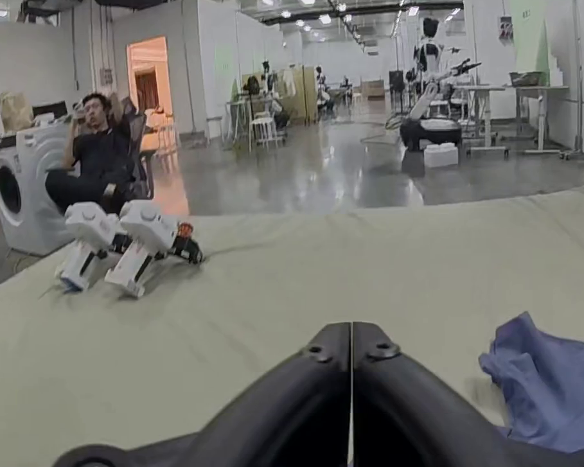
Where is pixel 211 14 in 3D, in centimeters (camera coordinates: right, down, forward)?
(-169.5, -408.3, 602.9)

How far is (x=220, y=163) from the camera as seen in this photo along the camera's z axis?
16.048 ft

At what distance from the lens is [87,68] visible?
20.116ft

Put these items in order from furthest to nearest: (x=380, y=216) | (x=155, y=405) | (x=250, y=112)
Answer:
(x=250, y=112) → (x=380, y=216) → (x=155, y=405)

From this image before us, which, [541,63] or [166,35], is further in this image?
[166,35]

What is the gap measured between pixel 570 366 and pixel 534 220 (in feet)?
1.720

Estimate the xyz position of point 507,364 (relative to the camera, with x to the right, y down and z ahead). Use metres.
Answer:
(0.254, 0.173, 0.381)

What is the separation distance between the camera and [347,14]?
616.2 centimetres

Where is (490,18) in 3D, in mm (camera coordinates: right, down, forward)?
(3048, -3284, 4370)

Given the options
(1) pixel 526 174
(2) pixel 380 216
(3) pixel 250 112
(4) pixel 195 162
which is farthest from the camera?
(3) pixel 250 112

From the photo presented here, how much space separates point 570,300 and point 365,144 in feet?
14.609

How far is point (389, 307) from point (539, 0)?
12.866 feet

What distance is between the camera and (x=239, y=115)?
625.4 cm

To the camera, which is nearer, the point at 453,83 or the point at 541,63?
the point at 541,63

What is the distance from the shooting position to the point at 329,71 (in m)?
6.650

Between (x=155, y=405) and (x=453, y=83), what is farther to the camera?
(x=453, y=83)

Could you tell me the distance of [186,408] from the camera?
428mm

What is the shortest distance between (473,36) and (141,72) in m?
6.246

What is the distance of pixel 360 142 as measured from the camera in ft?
16.101

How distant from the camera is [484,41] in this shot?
451.6cm

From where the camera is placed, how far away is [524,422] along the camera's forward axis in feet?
1.021

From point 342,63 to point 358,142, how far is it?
264.4 centimetres

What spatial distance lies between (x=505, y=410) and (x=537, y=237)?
0.493 meters
